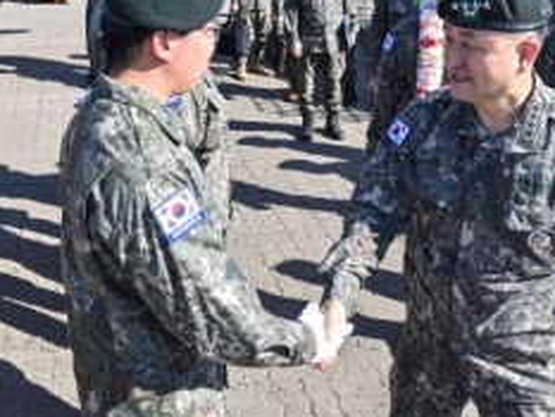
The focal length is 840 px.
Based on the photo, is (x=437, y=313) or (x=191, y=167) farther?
(x=437, y=313)

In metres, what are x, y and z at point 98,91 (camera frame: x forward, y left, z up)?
(1.77, 0.38, 0.25)

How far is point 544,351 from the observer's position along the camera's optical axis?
2105 mm

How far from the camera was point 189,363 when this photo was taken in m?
1.89

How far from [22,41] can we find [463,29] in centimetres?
995

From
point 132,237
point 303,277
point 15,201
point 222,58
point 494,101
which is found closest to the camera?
point 132,237

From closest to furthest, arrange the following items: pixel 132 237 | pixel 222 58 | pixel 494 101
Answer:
pixel 132 237
pixel 494 101
pixel 222 58

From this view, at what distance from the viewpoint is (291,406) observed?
3.52m

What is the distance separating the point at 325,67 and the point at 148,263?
5348mm

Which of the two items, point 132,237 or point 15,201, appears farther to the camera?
point 15,201

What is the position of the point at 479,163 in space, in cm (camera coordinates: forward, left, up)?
(205, -50, 12)

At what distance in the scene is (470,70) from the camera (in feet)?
6.35

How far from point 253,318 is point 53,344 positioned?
2.48m

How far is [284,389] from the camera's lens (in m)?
3.63

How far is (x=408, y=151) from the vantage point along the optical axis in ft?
7.22

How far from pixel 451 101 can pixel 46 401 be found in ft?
7.30

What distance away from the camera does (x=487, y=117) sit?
2052mm

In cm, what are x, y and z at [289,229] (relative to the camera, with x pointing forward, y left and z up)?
(518, -7, -12)

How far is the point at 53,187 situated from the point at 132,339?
424 centimetres

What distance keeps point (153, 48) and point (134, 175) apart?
283mm

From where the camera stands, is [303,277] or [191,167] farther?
[303,277]

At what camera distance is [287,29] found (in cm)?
696

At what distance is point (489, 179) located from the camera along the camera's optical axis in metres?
2.04
